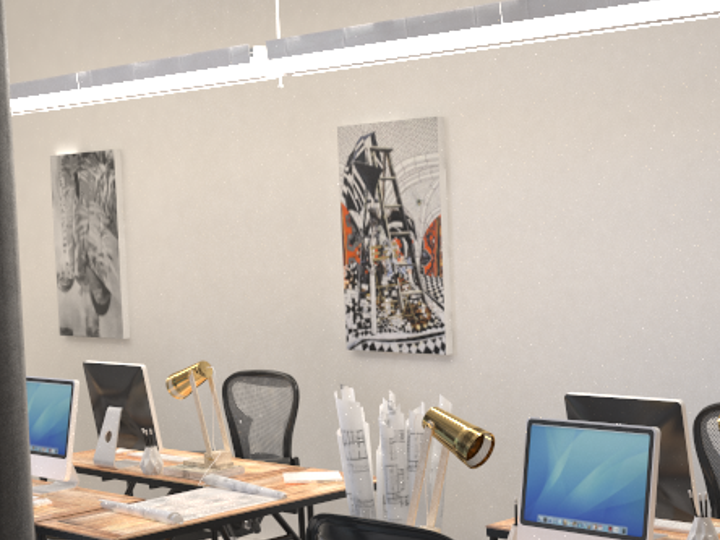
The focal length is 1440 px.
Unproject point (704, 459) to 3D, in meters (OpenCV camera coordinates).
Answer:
(1.34, 0.74, 5.49)

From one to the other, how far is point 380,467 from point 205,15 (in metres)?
3.63

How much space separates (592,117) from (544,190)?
17.2 inches

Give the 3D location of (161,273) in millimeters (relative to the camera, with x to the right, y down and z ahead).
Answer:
(-1205, 22, 8942)

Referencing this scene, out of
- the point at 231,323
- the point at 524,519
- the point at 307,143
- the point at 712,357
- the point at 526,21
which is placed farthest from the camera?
the point at 231,323

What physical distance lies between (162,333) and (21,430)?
676 cm

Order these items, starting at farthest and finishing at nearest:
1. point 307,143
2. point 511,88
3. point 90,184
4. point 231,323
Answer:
point 90,184 > point 231,323 > point 307,143 > point 511,88

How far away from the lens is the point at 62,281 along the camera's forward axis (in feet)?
31.7

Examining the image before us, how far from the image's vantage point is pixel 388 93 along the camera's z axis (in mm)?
7427

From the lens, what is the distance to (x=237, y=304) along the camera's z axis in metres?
8.42

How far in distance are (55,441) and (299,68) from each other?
1.92 m

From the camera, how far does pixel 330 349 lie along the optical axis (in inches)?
310

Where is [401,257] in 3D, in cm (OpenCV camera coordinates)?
(21, -7, 736)

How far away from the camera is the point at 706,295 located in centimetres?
608

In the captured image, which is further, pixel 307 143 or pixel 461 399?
pixel 307 143

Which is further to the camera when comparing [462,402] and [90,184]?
[90,184]

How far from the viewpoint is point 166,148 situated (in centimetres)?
884

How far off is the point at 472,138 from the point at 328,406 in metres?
1.79

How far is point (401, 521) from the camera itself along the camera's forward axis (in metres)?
5.58

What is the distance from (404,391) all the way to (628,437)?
3.43 meters

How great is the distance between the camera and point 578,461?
13.8 ft

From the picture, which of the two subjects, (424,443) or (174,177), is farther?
(174,177)

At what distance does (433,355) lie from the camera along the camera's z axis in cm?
729
